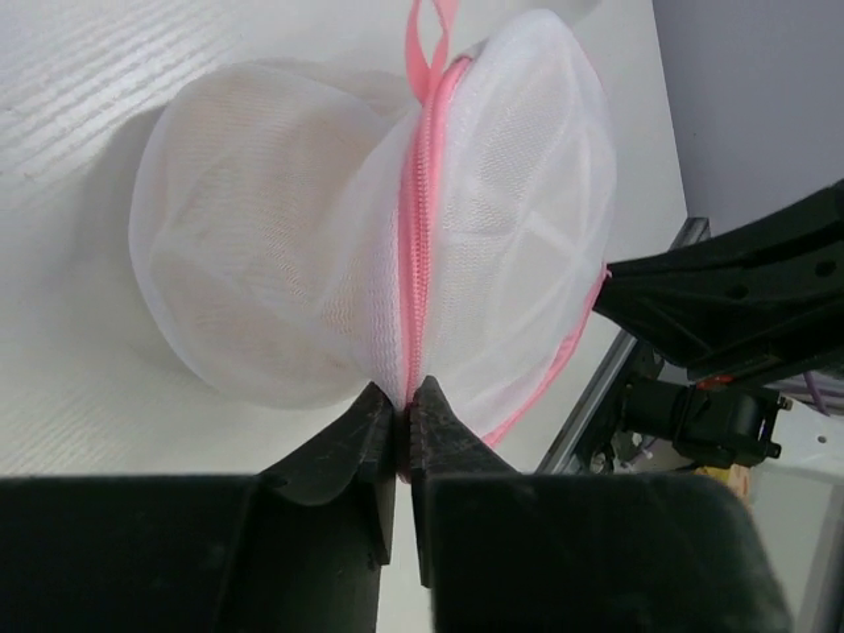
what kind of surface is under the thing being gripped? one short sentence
It's over a smooth, plain white surface.

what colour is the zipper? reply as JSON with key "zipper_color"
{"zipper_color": "pink"}

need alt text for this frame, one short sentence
Black gripper jaws pinch a white mesh bag with a pink zipper, with another black gripper at the right.

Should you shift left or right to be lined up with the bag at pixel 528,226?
right

